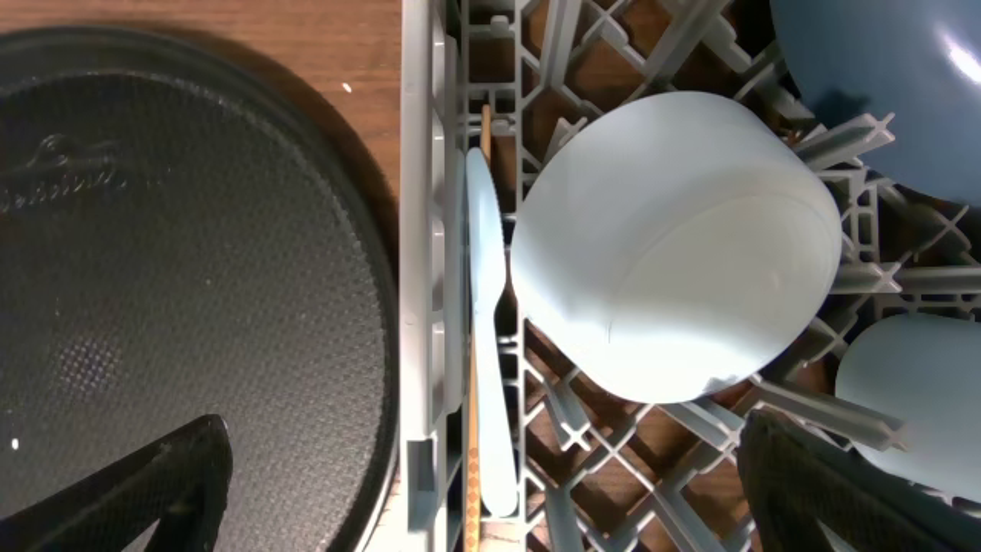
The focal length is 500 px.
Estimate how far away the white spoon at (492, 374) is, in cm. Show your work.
Real span ≈ 17.7 cm
Opposite edges: (481, 153), (499, 516)
Apparent span = √((499 − 481)² + (516 − 153)²) = 363 px
Distance = focal length × real span / apparent span = 500 × 17.7 / 363 = 24.4 cm
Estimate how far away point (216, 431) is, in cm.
9.1
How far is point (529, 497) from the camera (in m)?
0.250
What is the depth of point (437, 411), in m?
0.185
